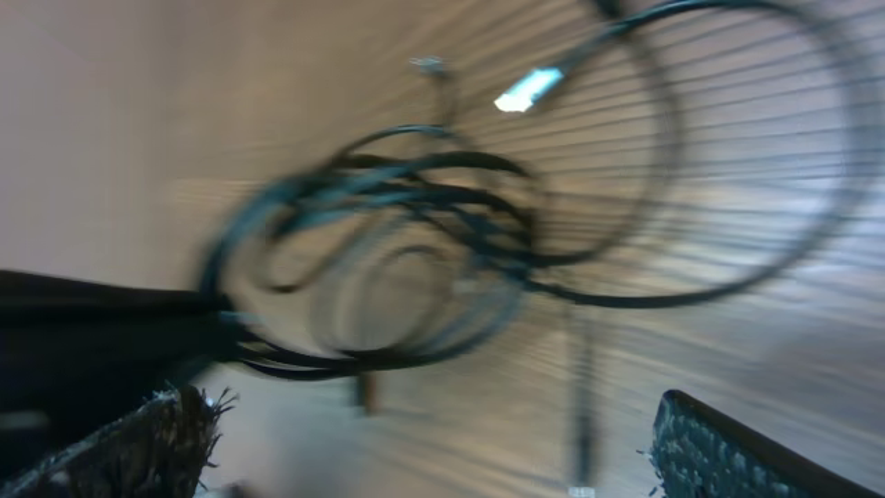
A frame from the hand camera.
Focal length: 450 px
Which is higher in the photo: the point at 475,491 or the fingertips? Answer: the fingertips
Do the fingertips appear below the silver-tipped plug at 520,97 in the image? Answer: yes
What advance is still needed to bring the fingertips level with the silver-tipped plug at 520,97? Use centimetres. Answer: 21 cm
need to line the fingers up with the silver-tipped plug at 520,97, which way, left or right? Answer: right
